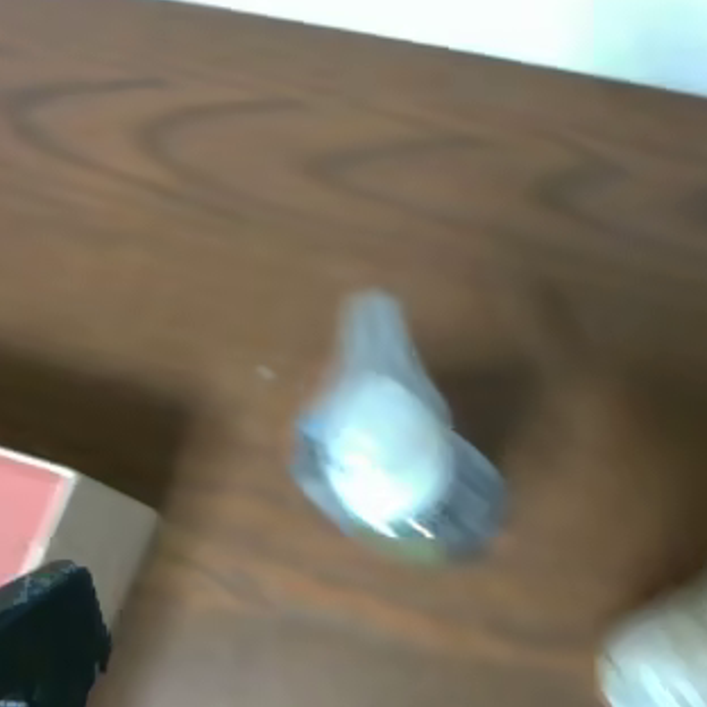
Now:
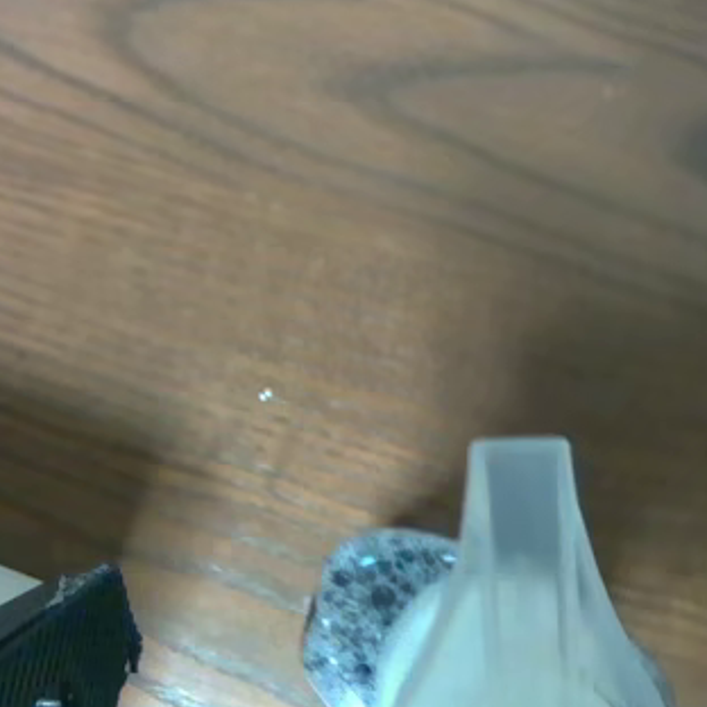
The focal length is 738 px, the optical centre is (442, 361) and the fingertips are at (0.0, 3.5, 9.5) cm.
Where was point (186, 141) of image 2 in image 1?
[201, 210]
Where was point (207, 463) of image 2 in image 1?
[225, 418]
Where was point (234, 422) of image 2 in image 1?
[242, 390]
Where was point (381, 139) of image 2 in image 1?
[336, 201]
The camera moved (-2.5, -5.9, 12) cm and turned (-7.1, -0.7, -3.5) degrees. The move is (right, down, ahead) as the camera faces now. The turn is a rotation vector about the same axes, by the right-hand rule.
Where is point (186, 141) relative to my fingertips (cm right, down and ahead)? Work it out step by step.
Same point in image 1: (201, 210)
Lens distortion: small
Corrected for the turn = (201, 210) rotated by (7.1, 0.7, 3.5) degrees = (215, 98)
Disparity in y = 98 - 141 = -43 px
Pixels from centre = 98 - 361 = -263 px
Depth = (focal length * move down - pixels from centre * move ahead) / disparity = (738 * (-5.9) - (-263) * 12) / (-43) = (-4354.2 - (-3156)) / (-43) = -1198.2 / (-43) = 27.9 cm
Right of the camera = (x - centre x) * depth / focal length = (186 - 442) * 27.9 / 738 = -9.7 cm
Down from the camera = (y - centre y) * depth / focal length = (141 - 361) * 27.9 / 738 = -8.3 cm
Offset = (right, down, depth) - fingertips = (-9.7, -8.3, 27.9) - (0.0, 3.5, 9.5) = (-9.7, -11.8, 18.4) cm
Between the fingers? no
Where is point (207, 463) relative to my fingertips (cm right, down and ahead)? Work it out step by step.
Same point in image 1: (225, 418)
Lens distortion: small
Corrected for the turn = (225, 418) rotated by (7.1, 0.7, 3.5) degrees = (235, 313)
Disparity in y = 313 - 463 = -150 px
Pixels from centre = 313 - 361 = -48 px
Depth = (focal length * move down - pixels from centre * move ahead) / disparity = (738 * (-5.9) - (-48) * 12) / (-150) = (-4354.2 - (-576)) / (-150) = -3778.2 / (-150) = 25.2 cm
Right of the camera = (x - centre x) * depth / focal length = (207 - 442) * 25.2 / 738 = -8.0 cm
Down from the camera = (y - centre y) * depth / focal length = (463 - 361) * 25.2 / 738 = 3.5 cm
Offset = (right, down, depth) - fingertips = (-8.0, 3.5, 25.2) - (0.0, 3.5, 9.5) = (-8.0, 0.0, 15.7) cm
Between the fingers? no
